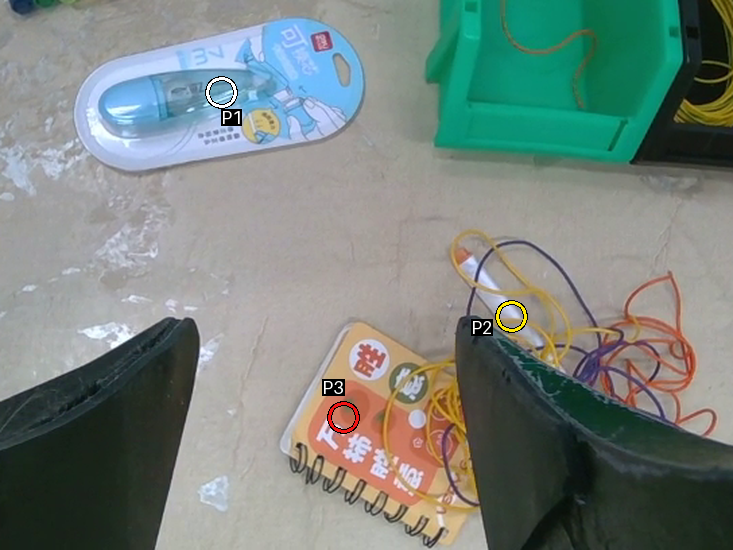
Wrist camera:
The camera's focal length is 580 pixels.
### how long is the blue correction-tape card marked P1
About 170 mm

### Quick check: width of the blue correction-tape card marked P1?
About 73 mm

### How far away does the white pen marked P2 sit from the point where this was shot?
About 340 mm

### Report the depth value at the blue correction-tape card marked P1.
About 327 mm

